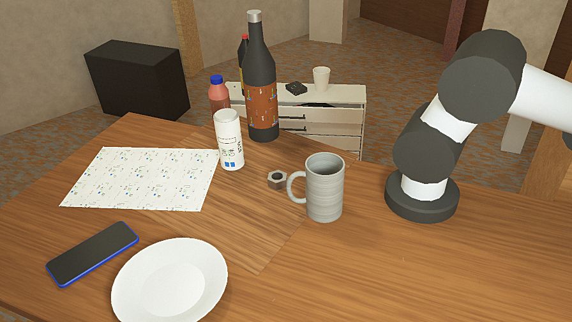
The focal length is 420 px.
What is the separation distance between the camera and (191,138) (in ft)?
3.427

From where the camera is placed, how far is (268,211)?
2.727 feet

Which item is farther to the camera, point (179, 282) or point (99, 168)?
point (99, 168)

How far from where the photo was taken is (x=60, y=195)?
0.895m

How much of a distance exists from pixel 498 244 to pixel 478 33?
1.192ft

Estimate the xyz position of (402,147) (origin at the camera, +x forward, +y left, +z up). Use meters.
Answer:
(0.726, -0.200, 0.023)

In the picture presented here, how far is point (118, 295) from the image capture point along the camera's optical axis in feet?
2.187

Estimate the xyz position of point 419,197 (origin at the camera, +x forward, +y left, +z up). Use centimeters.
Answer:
(78.7, -25.0, -6.8)

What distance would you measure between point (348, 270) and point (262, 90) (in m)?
0.436

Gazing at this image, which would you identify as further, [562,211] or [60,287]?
[562,211]

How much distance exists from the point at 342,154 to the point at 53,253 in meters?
0.616

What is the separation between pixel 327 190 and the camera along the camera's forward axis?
751 millimetres

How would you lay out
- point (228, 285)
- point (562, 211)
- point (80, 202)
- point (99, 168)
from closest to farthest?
point (228, 285) → point (562, 211) → point (80, 202) → point (99, 168)

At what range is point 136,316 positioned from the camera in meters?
0.643

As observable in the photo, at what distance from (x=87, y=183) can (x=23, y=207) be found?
12.8cm

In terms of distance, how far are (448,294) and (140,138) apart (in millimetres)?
778

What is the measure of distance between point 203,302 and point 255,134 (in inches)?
17.88

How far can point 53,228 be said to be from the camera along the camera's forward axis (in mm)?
817

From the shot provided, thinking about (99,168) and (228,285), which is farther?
(99,168)

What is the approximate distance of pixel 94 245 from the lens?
0.767 metres

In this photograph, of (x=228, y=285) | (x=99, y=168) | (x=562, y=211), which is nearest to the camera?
(x=228, y=285)

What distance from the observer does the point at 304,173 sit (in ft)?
2.515

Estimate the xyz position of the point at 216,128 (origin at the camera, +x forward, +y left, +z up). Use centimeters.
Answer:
(87.7, 14.5, 6.7)
